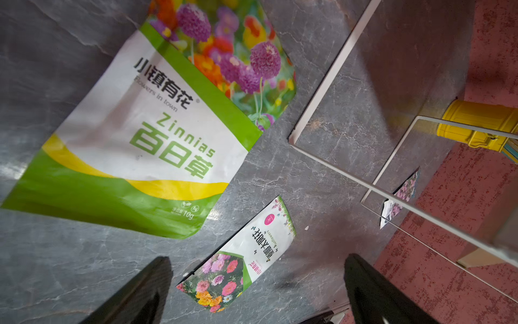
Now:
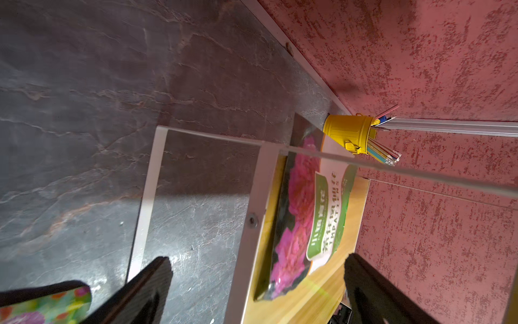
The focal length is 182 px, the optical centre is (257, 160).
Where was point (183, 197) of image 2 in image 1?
[363, 65]
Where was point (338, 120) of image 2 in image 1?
[471, 106]
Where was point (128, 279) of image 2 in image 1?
[306, 108]
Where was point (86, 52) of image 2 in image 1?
out of view
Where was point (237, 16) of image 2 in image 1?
out of view
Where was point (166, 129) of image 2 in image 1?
out of view
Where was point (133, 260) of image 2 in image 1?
[318, 91]
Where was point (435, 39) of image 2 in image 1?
out of view
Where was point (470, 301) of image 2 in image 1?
out of view
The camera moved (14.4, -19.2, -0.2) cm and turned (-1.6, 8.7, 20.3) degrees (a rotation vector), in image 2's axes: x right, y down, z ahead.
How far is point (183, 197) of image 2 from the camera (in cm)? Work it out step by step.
Same point in image 1: (363, 65)
Lens distortion: small, but non-square pixels can throw off triangulation
Depth by eye ≈ 23.4 cm
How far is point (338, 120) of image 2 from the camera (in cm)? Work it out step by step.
Same point in image 1: (471, 106)
Lens distortion: small
Corrected for the turn = (471, 106) rotated by (1.6, -8.7, -20.3) degrees = (390, 50)
Parallax in y = 50 − 120 = -70 px
Pixels from centre = 50 − 160 = -110 px
Depth = (focal length × move down − pixels from centre × move ahead) / parallax = (182 × (-19.2) − (-110) × (-0.2)) / (-70) = (-3494.4 − 22) / (-70) = -3516.4 / (-70) = 50.2 cm
